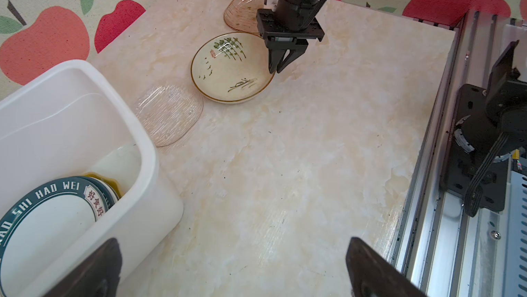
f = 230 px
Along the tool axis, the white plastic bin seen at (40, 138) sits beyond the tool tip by 22.8 cm.
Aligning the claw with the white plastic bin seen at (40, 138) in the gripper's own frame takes 27.8 cm left and 9.0 cm down.
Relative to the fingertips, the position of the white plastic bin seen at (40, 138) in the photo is higher.
